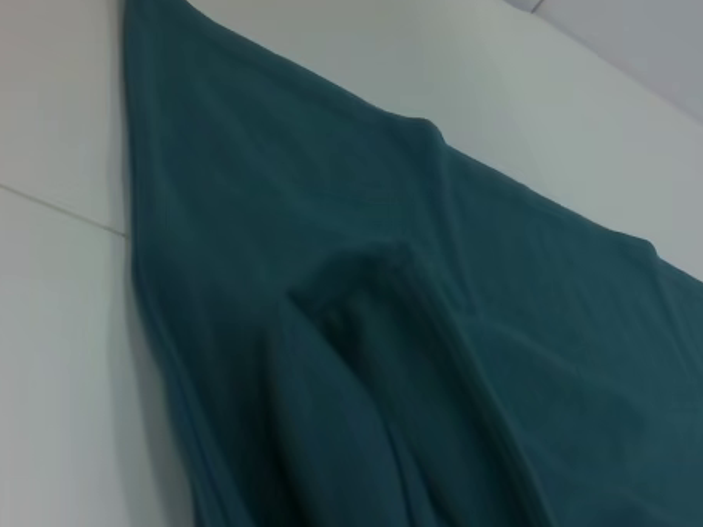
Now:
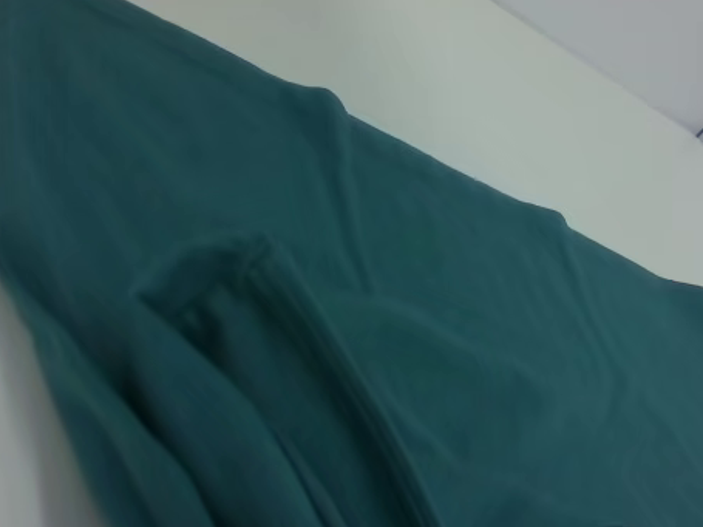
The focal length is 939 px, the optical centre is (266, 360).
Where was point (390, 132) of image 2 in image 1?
[484, 161]
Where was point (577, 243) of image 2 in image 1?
[666, 272]
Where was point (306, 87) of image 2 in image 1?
[408, 118]
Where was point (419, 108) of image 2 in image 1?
[510, 140]
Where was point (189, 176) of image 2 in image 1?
[306, 200]
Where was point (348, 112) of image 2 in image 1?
[446, 142]
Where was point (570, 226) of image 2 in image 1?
[659, 255]
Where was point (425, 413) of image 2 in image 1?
[533, 429]
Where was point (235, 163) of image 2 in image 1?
[346, 188]
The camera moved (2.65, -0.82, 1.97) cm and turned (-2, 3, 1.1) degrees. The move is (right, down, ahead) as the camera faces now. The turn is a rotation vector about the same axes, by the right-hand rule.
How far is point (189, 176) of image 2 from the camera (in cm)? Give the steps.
Match in image 1: (306, 200)
Lens distortion: small
Without the rotation = (306, 200) rotated by (2, -3, -1.1) degrees = (253, 166)
Shift in x = 253 - 189 = 64 px
Pixels from centre = 253 - 266 = -13 px
Depth = (focal length · move right - pixels from centre · move ahead) / shift = (939 · 2.65 - (-13) · 1.97) / 64 = (2488.35 - (-25.61)) / 64 = 2513.96 / 64 = 39.3 cm
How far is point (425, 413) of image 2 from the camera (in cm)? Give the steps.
Match in image 1: (533, 429)
Lens distortion: small
Without the rotation = (533, 429) rotated by (2, -3, -1.1) degrees = (481, 391)
Shift in x = 481 - 425 = 56 px
Pixels from centre = 481 - 266 = 215 px
Depth = (focal length · move right - pixels from centre · move ahead) / shift = (939 · 2.65 - 215 · 1.97) / 56 = (2488.35 - 423.55) / 56 = 2064.8 / 56 = 36.9 cm
